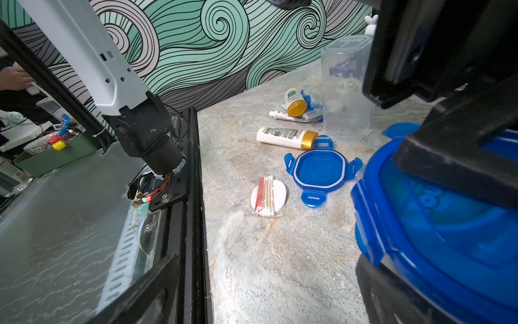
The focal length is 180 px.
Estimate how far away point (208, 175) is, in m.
0.364
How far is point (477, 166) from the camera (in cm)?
6.4
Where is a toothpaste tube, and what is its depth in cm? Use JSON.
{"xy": [280, 115], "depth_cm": 42.3}
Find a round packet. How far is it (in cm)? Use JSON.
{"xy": [267, 196], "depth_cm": 28.3}
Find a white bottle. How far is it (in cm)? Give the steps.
Position in the image: (286, 137)
Edge pixels: (256, 133), (314, 141)
Size in pixels = √((314 - 256)² + (141 - 133)²) = 59 px
True size ≈ 11.7 cm
Depth = focal length · true size / size in pixels = 180 · 11.7 / 59 = 35.7 cm
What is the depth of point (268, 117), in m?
0.461
